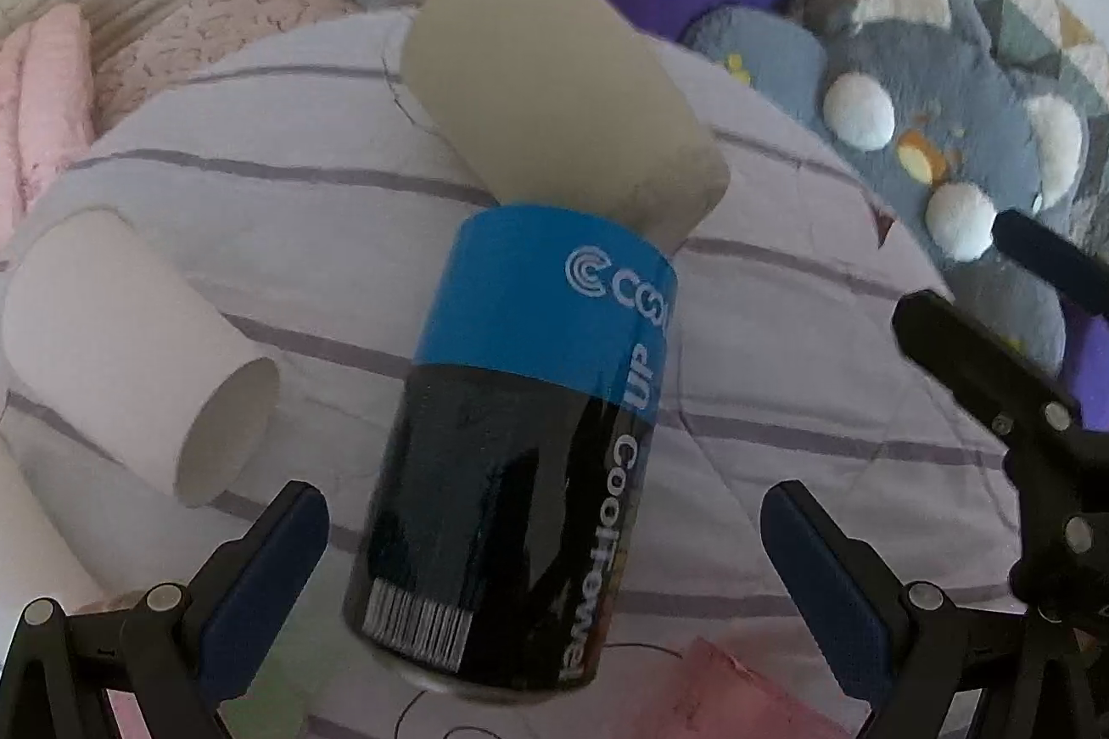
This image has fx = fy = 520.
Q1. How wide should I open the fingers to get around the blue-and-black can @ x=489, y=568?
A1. 5.6 cm.

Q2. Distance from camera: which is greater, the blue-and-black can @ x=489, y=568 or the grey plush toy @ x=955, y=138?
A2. The grey plush toy.

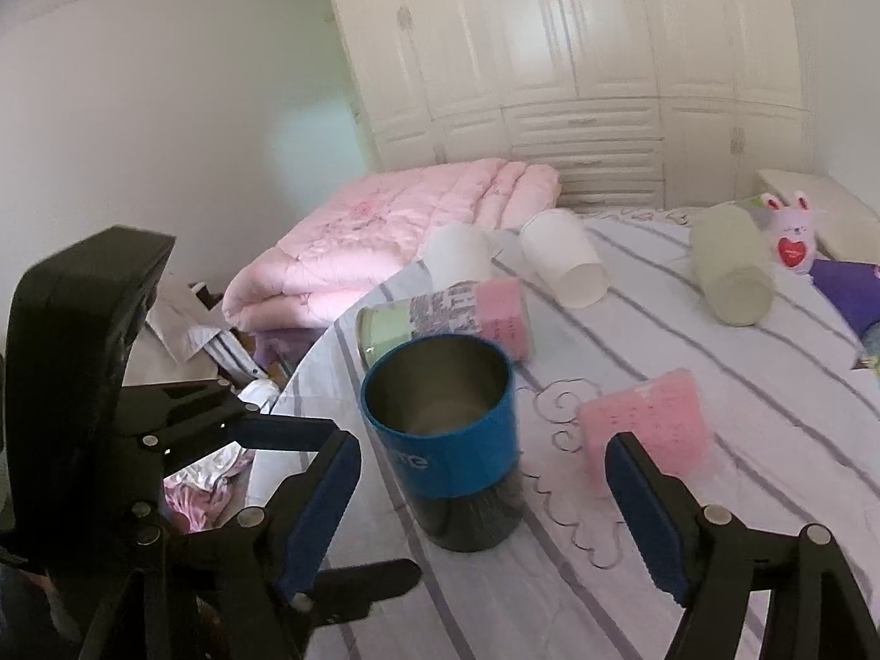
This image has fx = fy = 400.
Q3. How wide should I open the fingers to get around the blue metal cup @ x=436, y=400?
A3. 5.4 cm.

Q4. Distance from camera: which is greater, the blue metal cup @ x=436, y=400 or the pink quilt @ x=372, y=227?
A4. The pink quilt.

